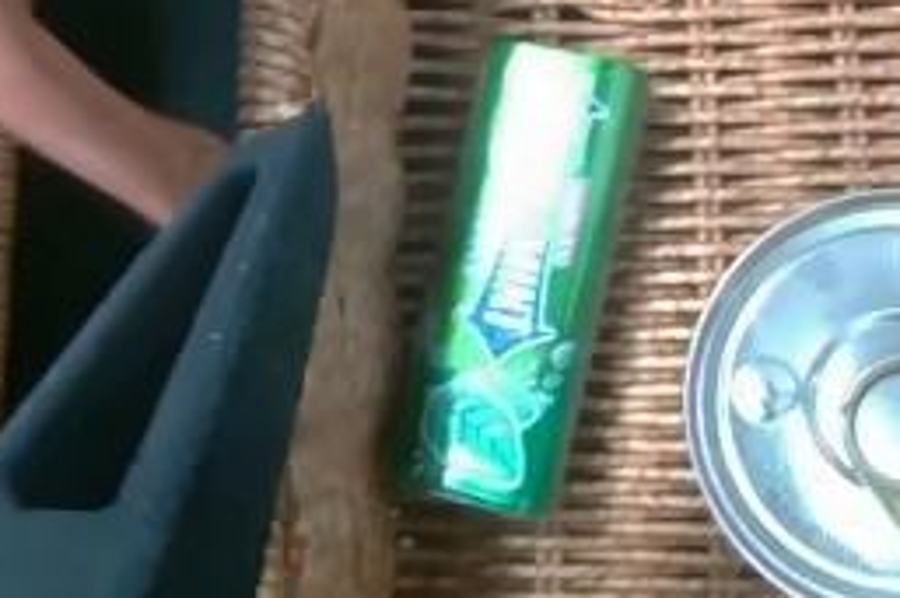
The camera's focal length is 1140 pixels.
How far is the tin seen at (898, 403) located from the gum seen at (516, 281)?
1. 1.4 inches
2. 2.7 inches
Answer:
2. 2.7 inches
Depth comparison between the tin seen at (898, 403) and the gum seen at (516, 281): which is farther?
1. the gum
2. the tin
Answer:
1. the gum
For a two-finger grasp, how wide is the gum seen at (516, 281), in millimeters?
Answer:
29 millimeters
